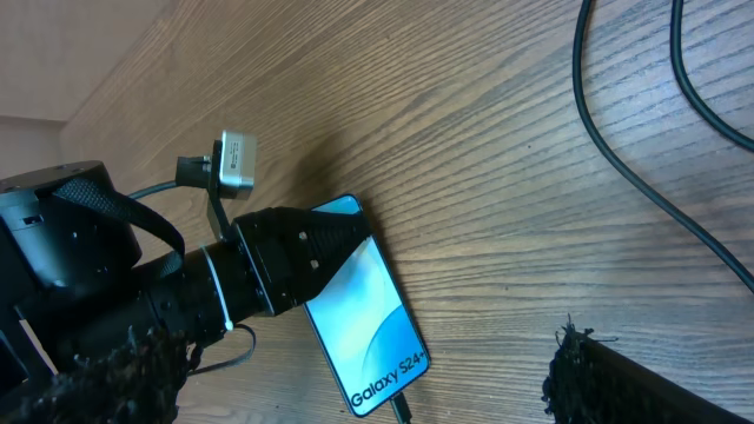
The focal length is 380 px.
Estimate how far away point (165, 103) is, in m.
0.531
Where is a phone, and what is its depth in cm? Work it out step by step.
Location: (362, 323)
Edges: (322, 347), (406, 308)
Span in pixels = sqrt((406 - 322)**2 + (347 - 308)**2) = 93 px
True span ~ 7.3 cm
Depth = focal length * true span / span in pixels = 380 * 7.3 / 93 = 29.8 cm
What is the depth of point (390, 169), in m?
0.321
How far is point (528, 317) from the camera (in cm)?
26.7
